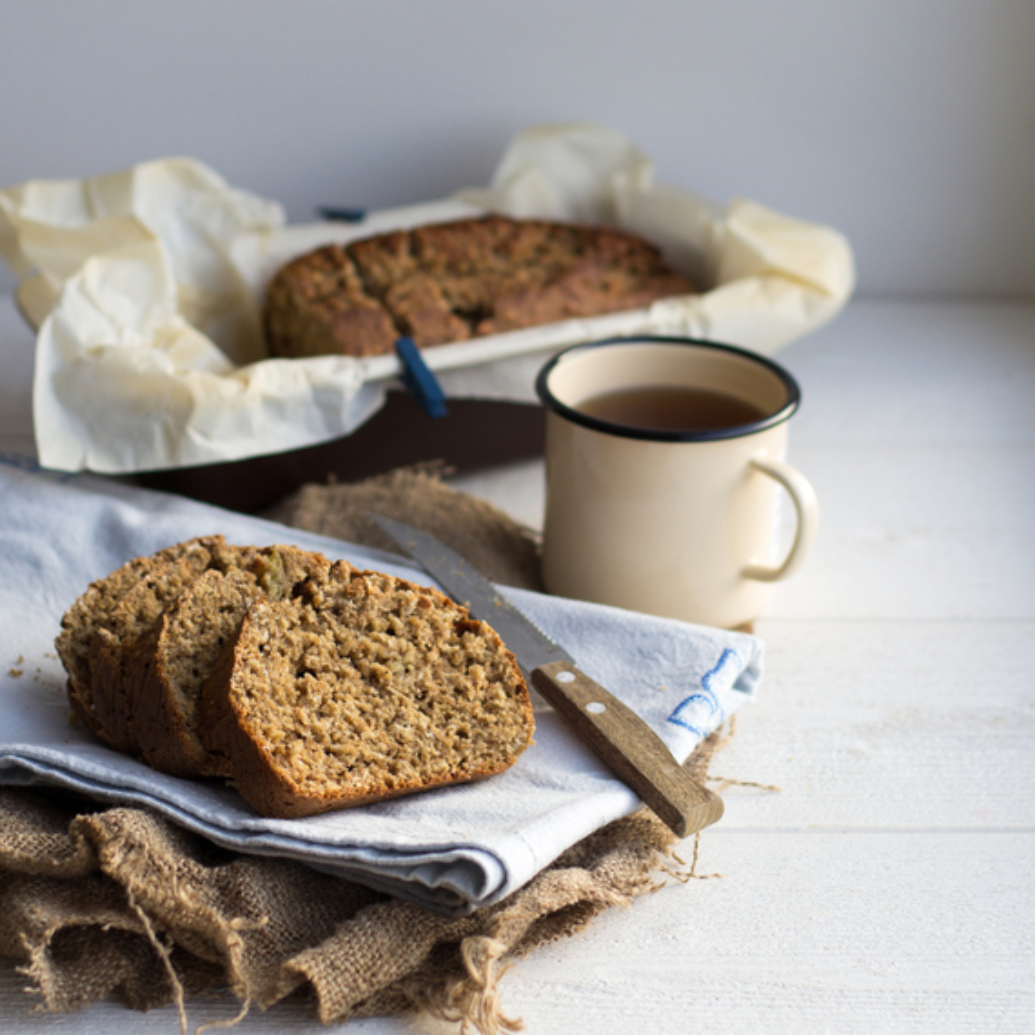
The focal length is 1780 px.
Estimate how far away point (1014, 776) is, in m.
0.544
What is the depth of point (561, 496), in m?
0.591
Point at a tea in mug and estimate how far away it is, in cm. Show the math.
Location: (672, 409)
Endpoints: (576, 405), (767, 414)
Apparent size = sqrt((767 - 576)^2 + (414 - 405)^2) = 191 px
Actual size: about 6.7 cm
Depth = focal length * actual size / apparent size = 1780 * 6.7 / 191 = 62.4 cm
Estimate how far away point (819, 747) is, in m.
0.555
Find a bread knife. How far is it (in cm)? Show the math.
Location: (569, 689)
Endpoints: (373, 514), (710, 823)
Apparent size = sqrt((710 - 373)^2 + (823 - 514)^2) = 457 px
Actual size: about 13.2 cm
Depth = focal length * actual size / apparent size = 1780 * 13.2 / 457 = 51.4 cm
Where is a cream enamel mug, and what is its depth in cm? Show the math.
Location: (670, 480)
Endpoints: (605, 342), (739, 625)
Apparent size = sqrt((739 - 605)^2 + (625 - 342)^2) = 313 px
Actual size: about 10.3 cm
Depth = focal length * actual size / apparent size = 1780 * 10.3 / 313 = 58.6 cm
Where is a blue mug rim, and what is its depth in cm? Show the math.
Location: (669, 434)
Endpoints: (536, 387), (799, 398)
Apparent size = sqrt((799 - 536)^2 + (398 - 387)^2) = 263 px
Actual size: about 8.6 cm
Depth = focal length * actual size / apparent size = 1780 * 8.6 / 263 = 58.2 cm
